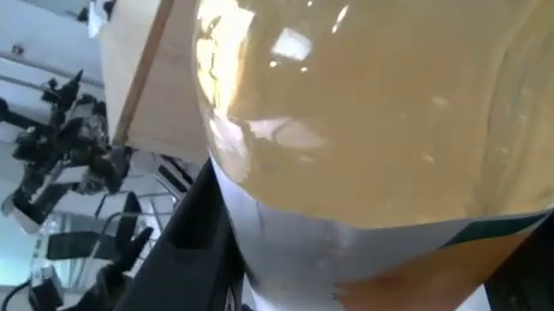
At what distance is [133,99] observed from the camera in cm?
57.5

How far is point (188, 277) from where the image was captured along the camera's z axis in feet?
0.25

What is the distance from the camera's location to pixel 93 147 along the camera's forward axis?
5.956 ft

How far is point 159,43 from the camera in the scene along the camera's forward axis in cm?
56.1

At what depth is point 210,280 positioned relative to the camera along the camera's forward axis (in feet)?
0.25

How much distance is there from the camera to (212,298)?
0.07 metres

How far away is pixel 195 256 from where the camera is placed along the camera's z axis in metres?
0.08
